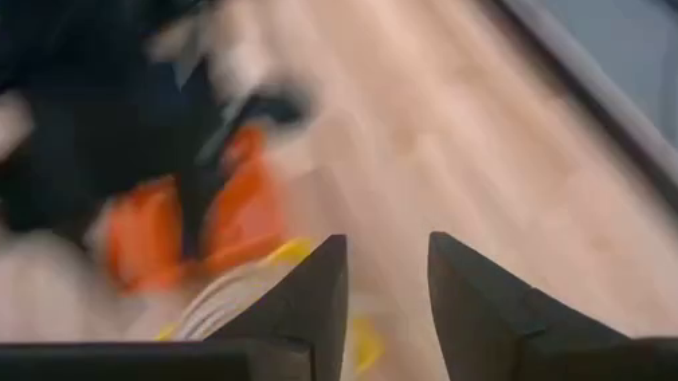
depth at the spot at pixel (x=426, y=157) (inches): 16.9
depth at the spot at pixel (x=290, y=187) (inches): 17.5
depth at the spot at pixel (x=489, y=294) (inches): 2.9
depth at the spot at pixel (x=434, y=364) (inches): 13.9
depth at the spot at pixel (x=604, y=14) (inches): 57.2
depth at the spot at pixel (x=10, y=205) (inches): 6.5
